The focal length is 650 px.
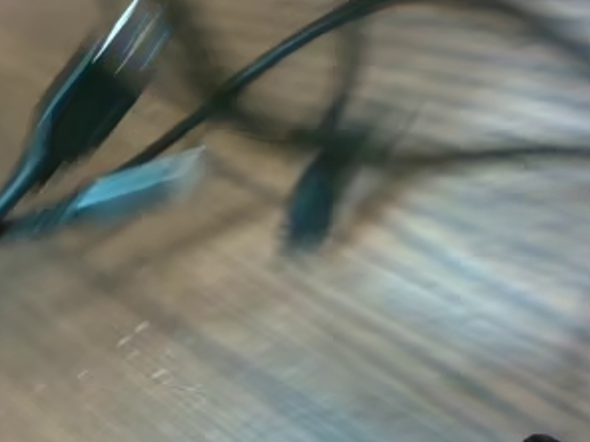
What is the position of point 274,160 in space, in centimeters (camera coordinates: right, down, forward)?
(-0.8, -2.2, 23.9)

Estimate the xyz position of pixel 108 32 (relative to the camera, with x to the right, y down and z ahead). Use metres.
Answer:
(-0.080, -0.080, 0.268)

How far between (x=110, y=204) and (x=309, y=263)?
0.298ft

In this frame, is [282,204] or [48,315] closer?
[282,204]

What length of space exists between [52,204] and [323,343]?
0.14 m

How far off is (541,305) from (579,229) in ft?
0.08

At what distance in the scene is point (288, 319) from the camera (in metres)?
0.23

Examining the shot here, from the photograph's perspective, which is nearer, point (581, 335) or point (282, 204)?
point (581, 335)

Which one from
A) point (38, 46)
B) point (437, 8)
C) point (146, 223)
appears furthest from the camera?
point (38, 46)

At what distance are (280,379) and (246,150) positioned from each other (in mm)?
85

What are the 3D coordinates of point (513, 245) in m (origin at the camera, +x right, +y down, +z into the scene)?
(0.065, 0.008, 0.209)

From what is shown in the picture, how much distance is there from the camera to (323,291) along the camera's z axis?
0.752ft

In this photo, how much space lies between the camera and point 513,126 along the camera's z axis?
8.30 inches

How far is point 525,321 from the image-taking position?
0.21 meters

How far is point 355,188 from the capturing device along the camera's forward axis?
0.23 metres

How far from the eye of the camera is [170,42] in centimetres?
25.7

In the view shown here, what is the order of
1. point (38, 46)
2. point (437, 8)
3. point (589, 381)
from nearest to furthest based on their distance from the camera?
point (589, 381) → point (437, 8) → point (38, 46)

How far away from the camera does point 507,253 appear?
0.21 m

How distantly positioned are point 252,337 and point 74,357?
0.09 m

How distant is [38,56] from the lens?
28.2 centimetres

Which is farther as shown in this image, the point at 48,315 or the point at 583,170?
the point at 48,315

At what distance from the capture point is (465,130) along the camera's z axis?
216mm

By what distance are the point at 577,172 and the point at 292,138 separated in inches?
3.58
